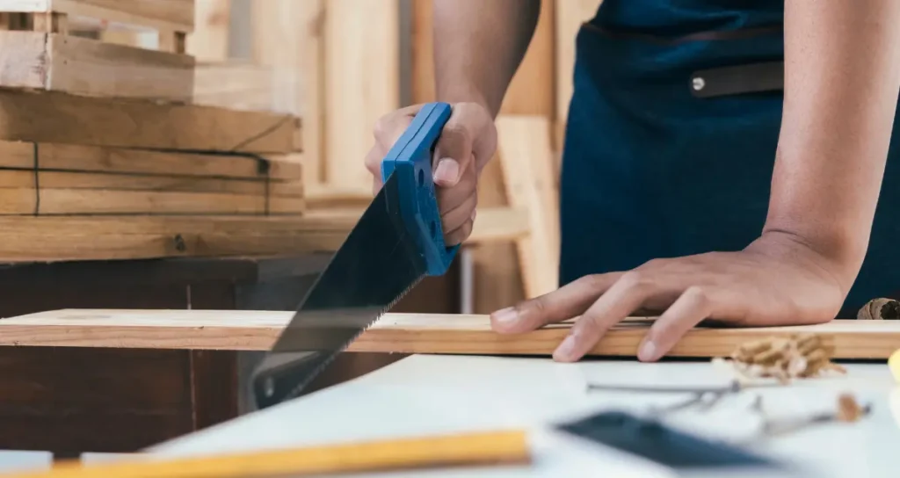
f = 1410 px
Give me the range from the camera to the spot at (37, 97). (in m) 1.62
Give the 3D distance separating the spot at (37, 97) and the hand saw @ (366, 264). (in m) 0.55
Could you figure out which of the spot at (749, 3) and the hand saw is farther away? spot at (749, 3)
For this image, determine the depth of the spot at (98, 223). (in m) 1.59
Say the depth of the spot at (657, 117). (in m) 1.71
